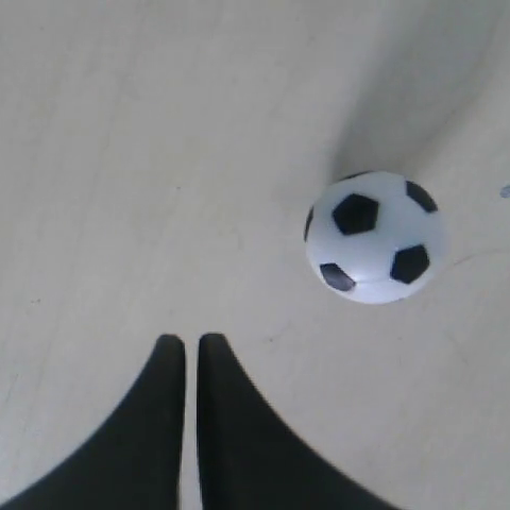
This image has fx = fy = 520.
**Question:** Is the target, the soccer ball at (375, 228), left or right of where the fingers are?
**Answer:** I'd say right.

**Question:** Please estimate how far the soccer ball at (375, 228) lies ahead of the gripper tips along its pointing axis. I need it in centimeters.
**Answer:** It's 1.8cm.

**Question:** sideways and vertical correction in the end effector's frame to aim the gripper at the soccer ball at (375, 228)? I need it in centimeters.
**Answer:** You'd move 4.4cm right and 2.8cm up.

